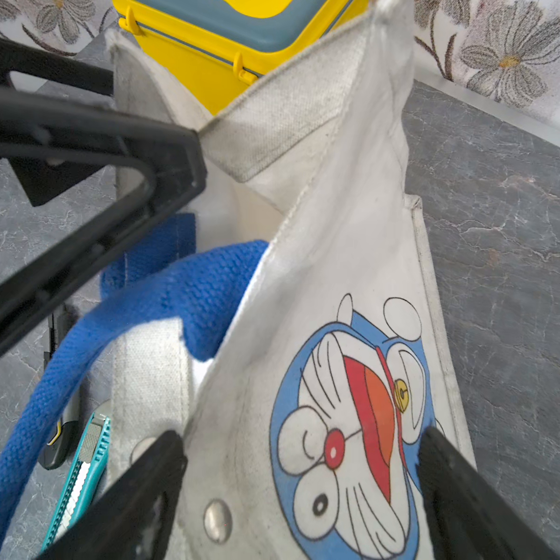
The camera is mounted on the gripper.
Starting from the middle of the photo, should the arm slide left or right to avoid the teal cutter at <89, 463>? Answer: right
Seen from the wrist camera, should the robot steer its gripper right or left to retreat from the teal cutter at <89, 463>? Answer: right
